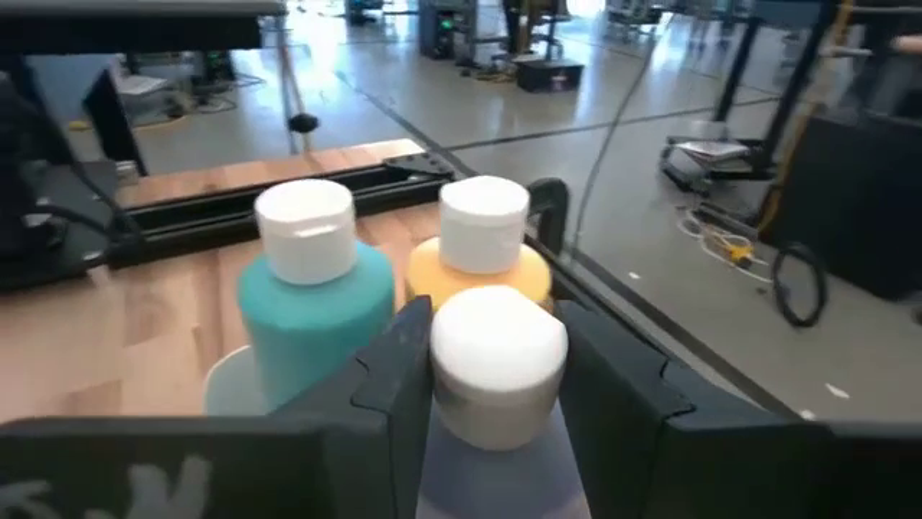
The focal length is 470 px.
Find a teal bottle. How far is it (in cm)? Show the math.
Position in the image: (314, 286)
Edges: (239, 306), (391, 268)
Size in pixels = √((391 − 239)² + (306 − 268)²) = 157 px
Real size ≈ 4.7 cm
Distance = focal length × real size ÷ size in pixels = 470 × 4.7 ÷ 157 = 14.1 cm
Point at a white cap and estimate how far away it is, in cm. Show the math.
Position in the image: (306, 214)
Edges: (301, 181), (312, 283)
Size in pixels = √((312 − 301)² + (283 − 181)²) = 103 px
Real size ≈ 3.1 cm
Distance = focal length × real size ÷ size in pixels = 470 × 3.1 ÷ 103 = 14.1 cm
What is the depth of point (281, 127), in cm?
311.5
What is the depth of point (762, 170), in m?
2.412
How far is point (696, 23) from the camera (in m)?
4.889
